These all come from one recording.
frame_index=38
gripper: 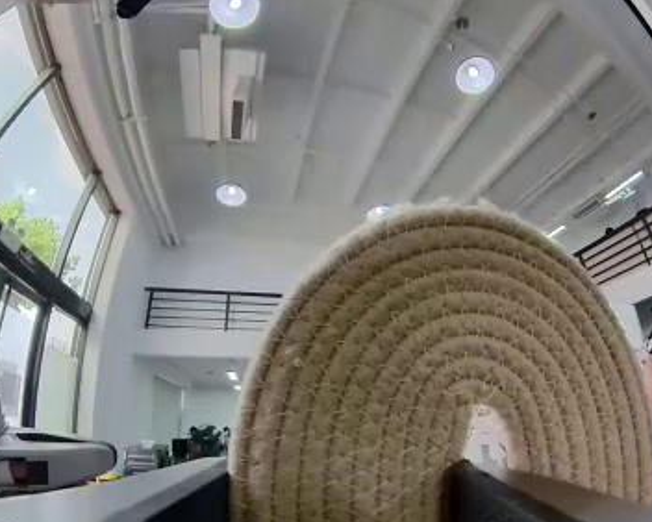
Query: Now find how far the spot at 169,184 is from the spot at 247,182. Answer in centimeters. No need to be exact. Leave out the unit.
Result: 168
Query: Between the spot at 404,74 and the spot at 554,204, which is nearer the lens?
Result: spot at 404,74
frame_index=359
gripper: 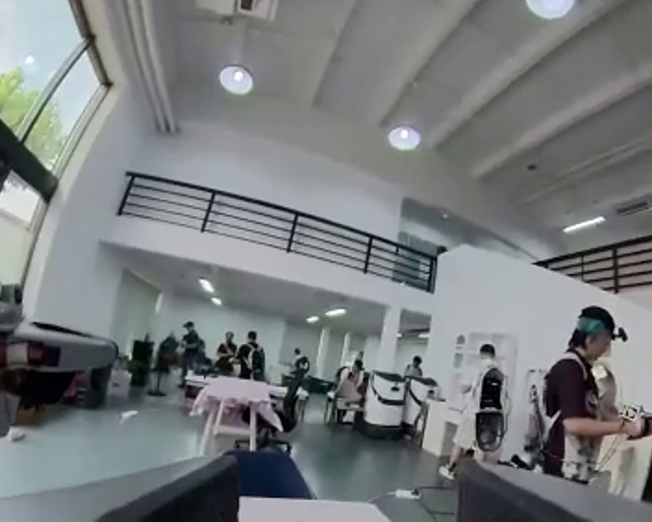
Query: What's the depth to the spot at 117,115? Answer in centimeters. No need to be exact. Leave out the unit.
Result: 366
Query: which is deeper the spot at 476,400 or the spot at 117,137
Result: spot at 117,137
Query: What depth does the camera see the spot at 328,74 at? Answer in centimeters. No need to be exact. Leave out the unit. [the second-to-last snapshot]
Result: 445
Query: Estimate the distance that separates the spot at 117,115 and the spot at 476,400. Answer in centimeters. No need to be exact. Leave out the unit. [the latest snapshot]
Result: 623
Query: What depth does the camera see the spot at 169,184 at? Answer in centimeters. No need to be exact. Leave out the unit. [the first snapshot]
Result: 574
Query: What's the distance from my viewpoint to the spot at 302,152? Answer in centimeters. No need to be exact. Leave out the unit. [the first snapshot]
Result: 556
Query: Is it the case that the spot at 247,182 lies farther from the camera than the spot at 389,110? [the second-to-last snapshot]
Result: Yes.
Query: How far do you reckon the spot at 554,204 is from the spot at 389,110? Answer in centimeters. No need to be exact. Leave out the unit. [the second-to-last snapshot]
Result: 522
